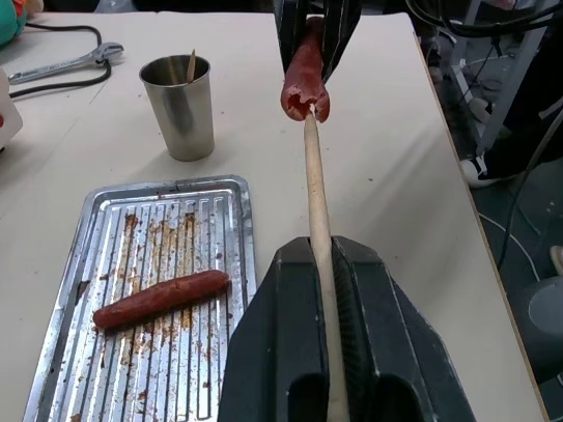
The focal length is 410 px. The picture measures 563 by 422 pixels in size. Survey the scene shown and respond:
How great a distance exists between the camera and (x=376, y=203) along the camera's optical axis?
0.35m

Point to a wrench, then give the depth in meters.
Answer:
(64, 65), 0.545 meters

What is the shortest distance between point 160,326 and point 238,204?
0.12 meters

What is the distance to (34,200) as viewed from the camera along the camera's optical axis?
14.62 inches

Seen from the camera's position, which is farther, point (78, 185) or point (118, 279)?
point (78, 185)

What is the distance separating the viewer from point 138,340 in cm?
25.8

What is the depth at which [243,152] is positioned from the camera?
41.2 cm

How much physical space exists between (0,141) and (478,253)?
43.0cm

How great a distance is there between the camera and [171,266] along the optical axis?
0.30m

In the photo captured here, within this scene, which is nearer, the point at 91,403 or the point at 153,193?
the point at 91,403

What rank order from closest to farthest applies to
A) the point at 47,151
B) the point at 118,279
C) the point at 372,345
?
1. the point at 372,345
2. the point at 118,279
3. the point at 47,151

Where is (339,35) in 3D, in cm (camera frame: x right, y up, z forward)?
(2.3, 7.0, 16.3)

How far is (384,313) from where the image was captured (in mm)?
66

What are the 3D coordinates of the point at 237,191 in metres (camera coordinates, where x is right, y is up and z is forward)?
(-0.038, 0.017, 0.358)

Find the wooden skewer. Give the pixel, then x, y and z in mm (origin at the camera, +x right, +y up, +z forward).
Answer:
(317, 213), at (9, -1, 105)

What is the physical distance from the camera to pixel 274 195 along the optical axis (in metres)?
0.36

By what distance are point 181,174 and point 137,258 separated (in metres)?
0.11

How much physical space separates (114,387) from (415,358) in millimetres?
227

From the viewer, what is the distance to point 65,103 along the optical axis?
50.1cm

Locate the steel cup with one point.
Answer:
(178,105)
